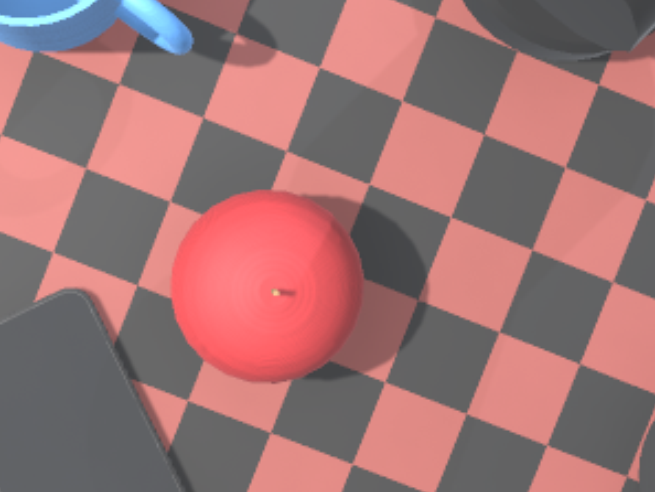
I'm trying to figure out if the spot at pixel column 640, row 12 or the spot at pixel column 559, row 343 is closer to the camera. Which? Answer: the spot at pixel column 640, row 12
how far away is the phone at pixel column 80, row 471 from the camera in this shot
Give it in centimeters. No need to be exact. Answer: ~60cm
Tell me the distance from the viewpoint to the spot at pixel column 281, row 327. Give it in centimeters. No need to be exact. Answer: ~55cm
